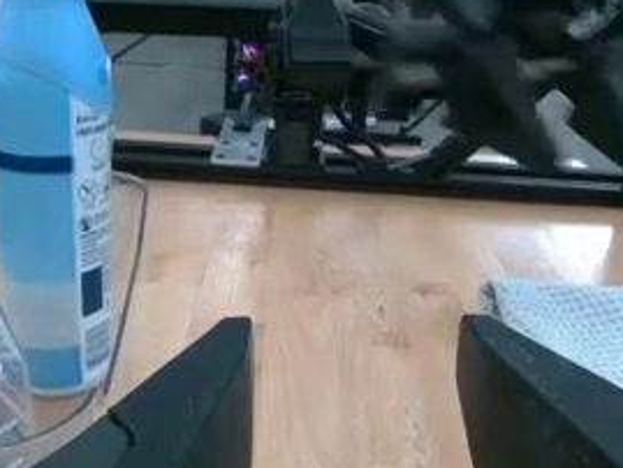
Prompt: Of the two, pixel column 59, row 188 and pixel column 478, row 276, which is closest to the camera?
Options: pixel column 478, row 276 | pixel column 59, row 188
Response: pixel column 59, row 188

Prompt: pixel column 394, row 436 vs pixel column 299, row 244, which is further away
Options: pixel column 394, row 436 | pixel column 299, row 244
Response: pixel column 299, row 244

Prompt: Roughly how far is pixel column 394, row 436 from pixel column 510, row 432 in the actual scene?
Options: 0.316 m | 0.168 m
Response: 0.316 m

